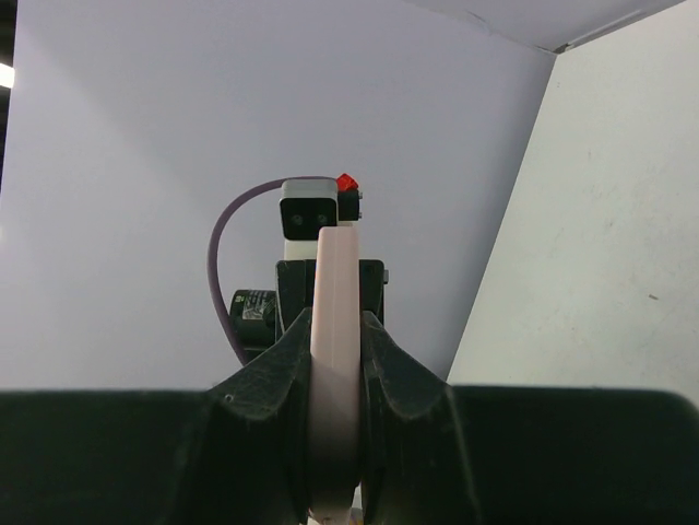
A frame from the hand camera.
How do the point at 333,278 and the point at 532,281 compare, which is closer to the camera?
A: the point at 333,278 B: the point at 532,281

A

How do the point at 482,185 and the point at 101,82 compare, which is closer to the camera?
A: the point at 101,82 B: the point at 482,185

A

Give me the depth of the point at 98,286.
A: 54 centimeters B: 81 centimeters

B

